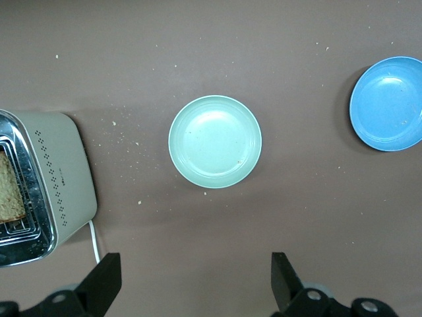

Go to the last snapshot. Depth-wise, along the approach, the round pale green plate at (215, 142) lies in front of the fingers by 40.2 cm.
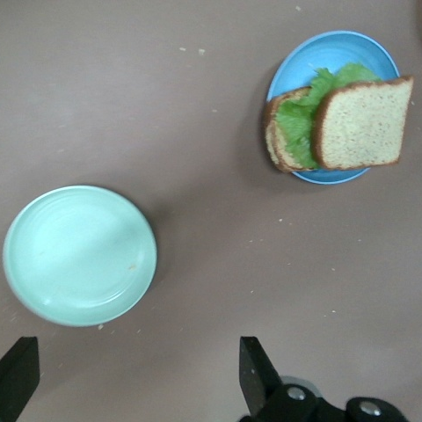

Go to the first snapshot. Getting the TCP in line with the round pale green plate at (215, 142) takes 1.4 cm right and 6.8 cm up.
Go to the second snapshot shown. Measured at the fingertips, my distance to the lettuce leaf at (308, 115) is 37.1 cm.
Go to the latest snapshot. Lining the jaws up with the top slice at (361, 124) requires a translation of 25.7 cm right and 15.1 cm up.
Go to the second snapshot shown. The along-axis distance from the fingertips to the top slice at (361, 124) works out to 27.0 cm.
